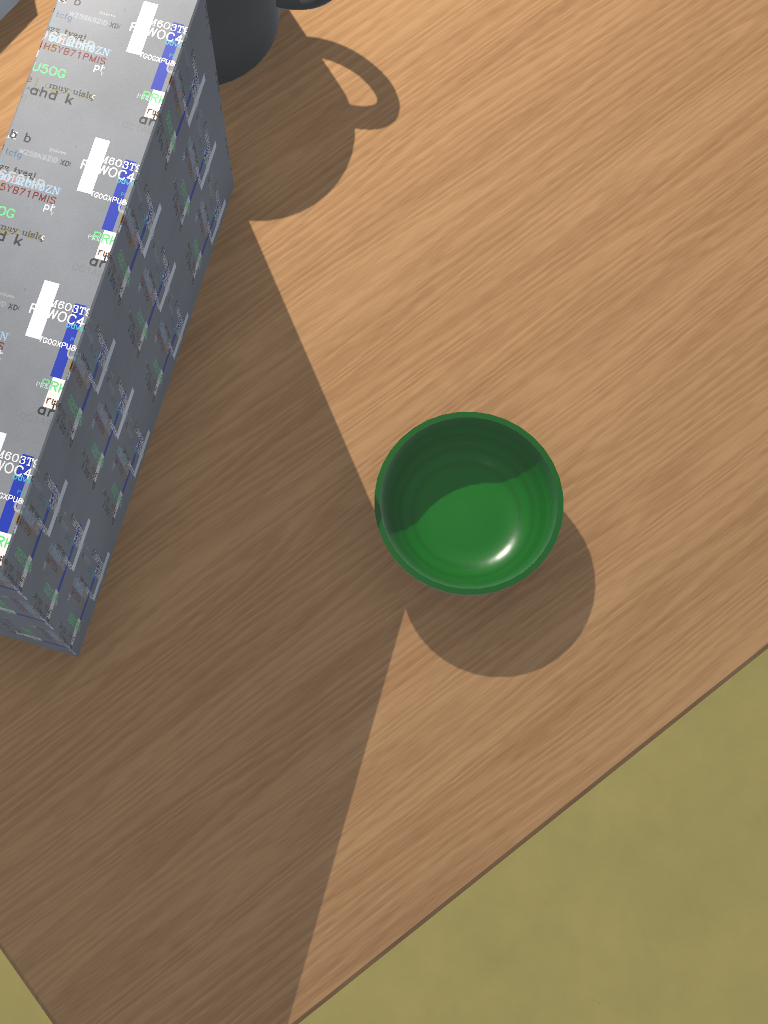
Could you work out the distance between the spot at pixel (x=188, y=226) and the bowl at (x=468, y=503)?
The estimated distance from the bowl at (x=468, y=503) to the spot at pixel (x=188, y=226) is 19.5 centimeters.
Is the gap between the camera and the spot at pixel (x=203, y=118) smaller than 160 centimeters? Reply YES or NO.
YES
I want to know how far the spot at pixel (x=763, y=220) is from the spot at pixel (x=551, y=476).
The straight-line distance between the spot at pixel (x=763, y=220) and the spot at pixel (x=551, y=476) is 19.4 centimeters.
Distance from camera to the bowl at (x=468, y=503): does it exceed 180 centimeters? Reply YES or NO.
NO
Can you estimate how far the spot at pixel (x=412, y=167) is from the spot at pixel (x=123, y=76)?
The distance separating the spot at pixel (x=123, y=76) and the spot at pixel (x=412, y=167) is roughly 23.8 centimeters.
